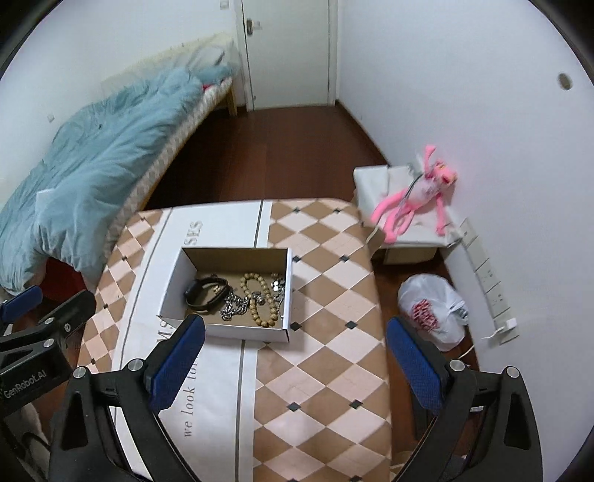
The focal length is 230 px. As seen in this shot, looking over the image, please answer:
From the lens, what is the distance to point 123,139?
1.833ft

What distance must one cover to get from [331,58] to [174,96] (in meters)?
1.654

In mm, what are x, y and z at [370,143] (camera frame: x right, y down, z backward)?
(537, -775, -1441)

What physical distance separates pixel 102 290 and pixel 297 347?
0.429 meters

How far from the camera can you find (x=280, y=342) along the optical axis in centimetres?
31.3

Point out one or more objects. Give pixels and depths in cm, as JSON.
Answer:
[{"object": "pink toy", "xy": [416, 202], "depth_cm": 76.8}, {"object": "tan-and-cream diamond-checked cloth", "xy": [327, 297], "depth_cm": 35.4}]

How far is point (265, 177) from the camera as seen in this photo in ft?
4.221

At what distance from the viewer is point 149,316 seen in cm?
33.4

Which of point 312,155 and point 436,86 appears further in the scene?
point 312,155

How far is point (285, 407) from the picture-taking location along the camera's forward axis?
10.10 inches

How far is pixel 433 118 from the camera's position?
2.255 ft

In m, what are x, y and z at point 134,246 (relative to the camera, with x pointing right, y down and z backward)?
(-0.367, -0.013, -0.429)

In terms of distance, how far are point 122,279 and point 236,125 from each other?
6.168ft

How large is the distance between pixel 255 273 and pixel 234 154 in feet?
4.471

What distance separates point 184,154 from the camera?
60.87 inches

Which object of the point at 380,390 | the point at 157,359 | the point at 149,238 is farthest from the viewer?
the point at 149,238

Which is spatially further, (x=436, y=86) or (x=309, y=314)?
(x=436, y=86)

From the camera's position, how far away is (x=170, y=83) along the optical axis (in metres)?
1.022
